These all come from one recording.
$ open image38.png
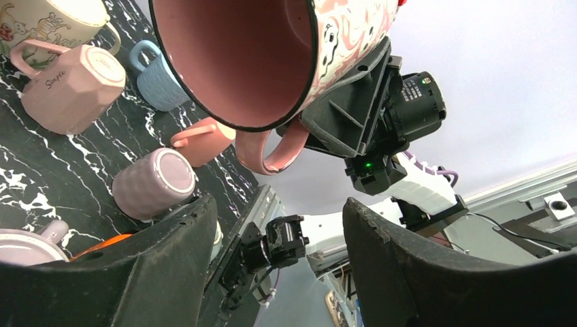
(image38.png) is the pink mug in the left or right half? left
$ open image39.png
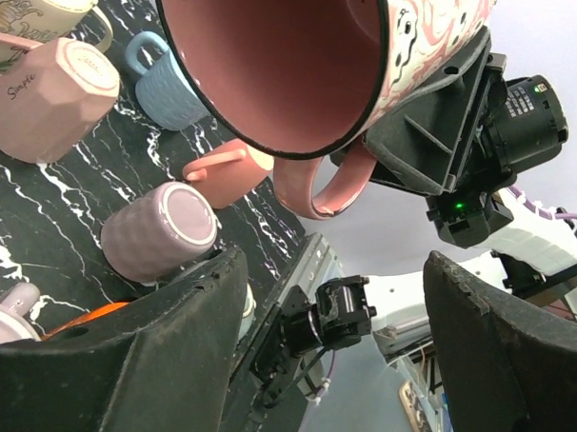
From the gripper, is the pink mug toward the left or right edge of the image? left
